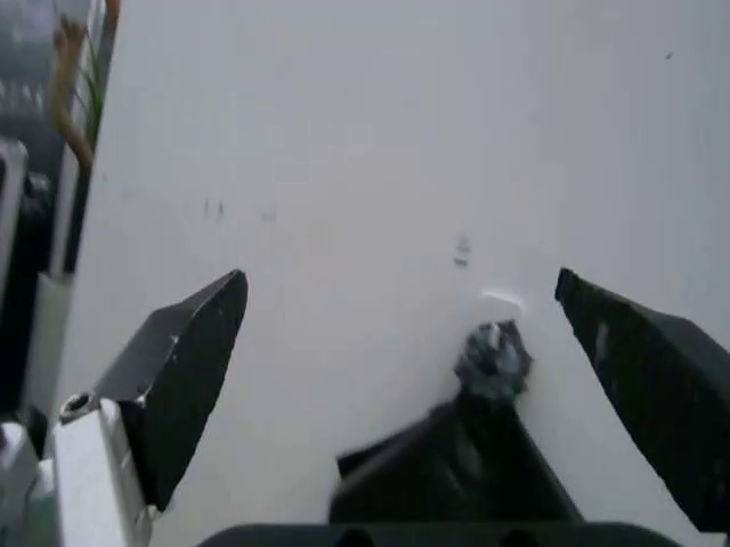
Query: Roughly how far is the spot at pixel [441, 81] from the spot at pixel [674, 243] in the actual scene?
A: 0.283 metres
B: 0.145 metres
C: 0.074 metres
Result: A
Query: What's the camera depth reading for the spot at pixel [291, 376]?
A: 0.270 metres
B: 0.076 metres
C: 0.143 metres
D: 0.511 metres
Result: D
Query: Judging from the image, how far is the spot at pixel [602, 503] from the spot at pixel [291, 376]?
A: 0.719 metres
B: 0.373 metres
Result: B
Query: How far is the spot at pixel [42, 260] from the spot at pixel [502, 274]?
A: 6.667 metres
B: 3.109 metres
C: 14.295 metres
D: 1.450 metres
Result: D
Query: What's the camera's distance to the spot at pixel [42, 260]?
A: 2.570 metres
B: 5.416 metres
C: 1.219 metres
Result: C
